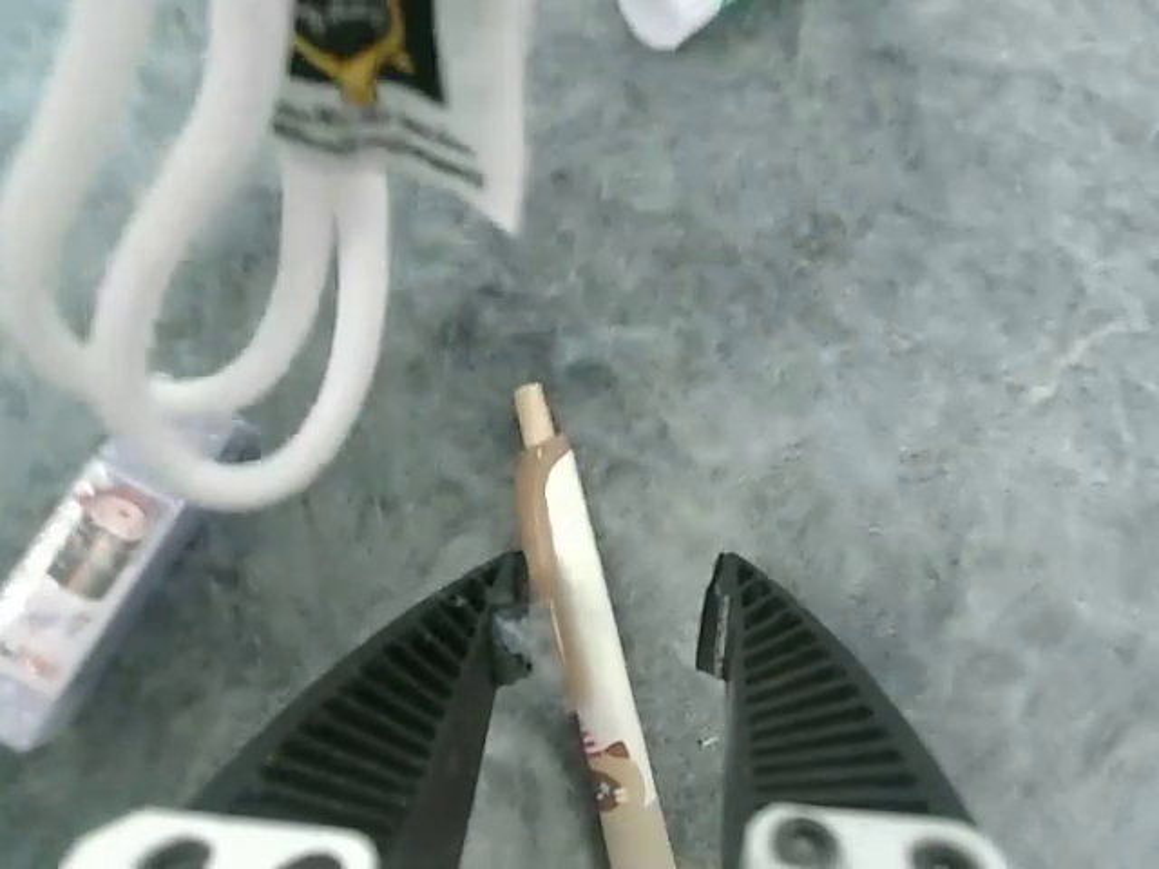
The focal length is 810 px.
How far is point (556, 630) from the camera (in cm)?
15.3
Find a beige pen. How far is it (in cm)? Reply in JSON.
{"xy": [567, 544], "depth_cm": 15.2}
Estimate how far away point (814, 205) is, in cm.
18.1
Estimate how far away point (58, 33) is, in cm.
15.9
